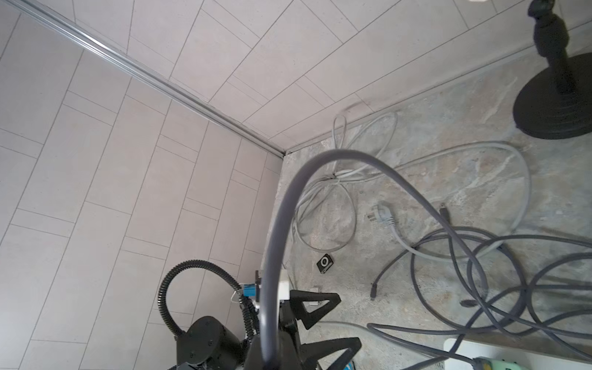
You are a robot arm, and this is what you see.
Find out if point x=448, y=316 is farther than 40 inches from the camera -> no
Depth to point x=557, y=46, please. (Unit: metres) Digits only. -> 0.346
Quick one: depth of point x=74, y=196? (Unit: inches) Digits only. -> 23.0
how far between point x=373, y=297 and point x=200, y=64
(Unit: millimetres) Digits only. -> 675
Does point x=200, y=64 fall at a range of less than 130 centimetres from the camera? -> yes
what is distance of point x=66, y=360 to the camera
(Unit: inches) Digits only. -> 20.8
